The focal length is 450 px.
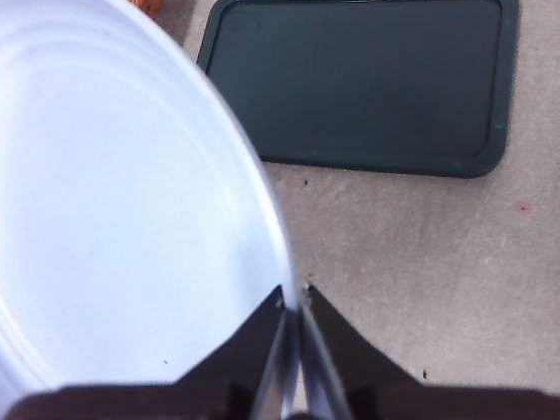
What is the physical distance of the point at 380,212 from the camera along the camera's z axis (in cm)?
34.1

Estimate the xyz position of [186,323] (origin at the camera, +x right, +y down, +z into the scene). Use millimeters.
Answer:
(-34, 42, 169)

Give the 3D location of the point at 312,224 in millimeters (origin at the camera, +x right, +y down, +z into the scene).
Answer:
(25, 11, 355)

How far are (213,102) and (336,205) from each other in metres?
0.249

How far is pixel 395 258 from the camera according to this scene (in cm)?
32.9

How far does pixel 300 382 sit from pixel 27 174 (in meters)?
0.199

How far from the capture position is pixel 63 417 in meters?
0.054

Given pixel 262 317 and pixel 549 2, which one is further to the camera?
pixel 549 2

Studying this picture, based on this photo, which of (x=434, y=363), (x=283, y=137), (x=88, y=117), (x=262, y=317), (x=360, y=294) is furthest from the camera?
(x=283, y=137)

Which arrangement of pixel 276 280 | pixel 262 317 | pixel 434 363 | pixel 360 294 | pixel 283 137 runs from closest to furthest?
pixel 262 317
pixel 276 280
pixel 434 363
pixel 360 294
pixel 283 137

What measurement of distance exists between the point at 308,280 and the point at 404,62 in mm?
192

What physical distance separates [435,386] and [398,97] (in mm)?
330

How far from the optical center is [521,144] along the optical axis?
32.4 centimetres

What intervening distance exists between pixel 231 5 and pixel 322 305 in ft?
1.285

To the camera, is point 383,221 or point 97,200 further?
point 383,221

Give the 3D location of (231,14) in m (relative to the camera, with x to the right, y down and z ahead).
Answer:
(-0.046, -0.186, 0.433)

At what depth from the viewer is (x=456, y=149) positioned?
33.4 centimetres

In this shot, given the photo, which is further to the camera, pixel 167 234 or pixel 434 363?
pixel 434 363

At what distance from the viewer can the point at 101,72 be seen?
5.97 inches

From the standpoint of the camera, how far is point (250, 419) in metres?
0.075

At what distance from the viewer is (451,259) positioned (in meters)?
0.317

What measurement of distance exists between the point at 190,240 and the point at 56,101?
0.069 m

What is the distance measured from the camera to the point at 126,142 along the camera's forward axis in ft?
0.517
